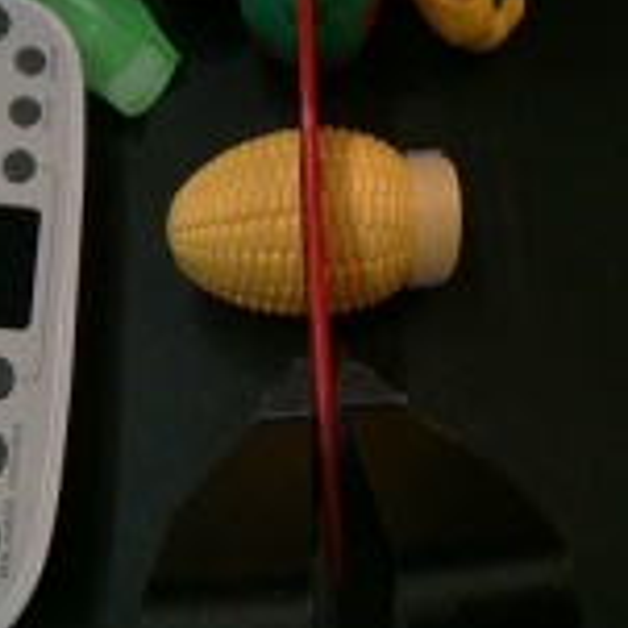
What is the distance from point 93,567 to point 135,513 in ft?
0.049

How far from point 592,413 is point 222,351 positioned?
10.8 centimetres

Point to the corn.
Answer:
(247, 222)

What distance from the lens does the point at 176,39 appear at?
24.0 cm

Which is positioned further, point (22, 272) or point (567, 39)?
point (567, 39)

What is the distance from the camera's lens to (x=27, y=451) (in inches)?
6.47

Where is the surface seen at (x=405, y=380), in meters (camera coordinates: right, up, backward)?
(0.026, -0.014, -0.188)

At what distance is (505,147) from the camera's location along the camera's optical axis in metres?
0.213

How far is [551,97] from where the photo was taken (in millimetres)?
220

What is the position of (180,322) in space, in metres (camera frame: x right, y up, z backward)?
(-0.041, -0.002, -0.202)

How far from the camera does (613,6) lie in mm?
233

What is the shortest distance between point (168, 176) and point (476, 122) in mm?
104

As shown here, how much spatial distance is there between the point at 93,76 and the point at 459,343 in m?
0.145

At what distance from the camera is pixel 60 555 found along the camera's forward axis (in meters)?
0.178

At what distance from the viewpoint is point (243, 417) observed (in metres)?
0.191

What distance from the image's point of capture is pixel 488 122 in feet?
0.711

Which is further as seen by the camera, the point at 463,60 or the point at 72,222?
the point at 463,60

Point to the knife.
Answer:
(322, 426)
